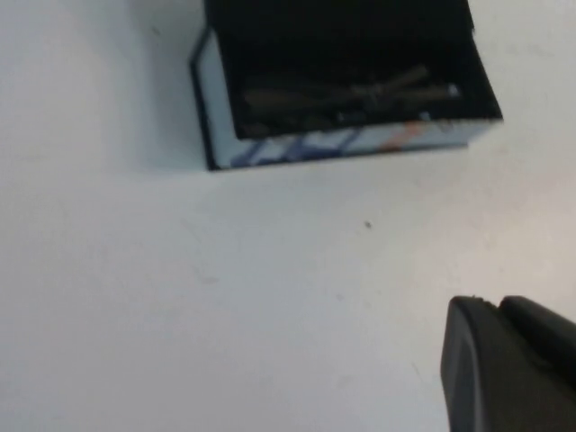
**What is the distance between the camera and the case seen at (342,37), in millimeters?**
Approximately 303 mm.

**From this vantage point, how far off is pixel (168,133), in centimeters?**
Roughly 31.2 cm from the viewpoint.

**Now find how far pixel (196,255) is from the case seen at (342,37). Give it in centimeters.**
About 14.4 cm, straight-line.

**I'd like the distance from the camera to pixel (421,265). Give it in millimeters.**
It's roughly 328 mm from the lens.

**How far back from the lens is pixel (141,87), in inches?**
12.5 in or so.

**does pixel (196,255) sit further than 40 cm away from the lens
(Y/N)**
N

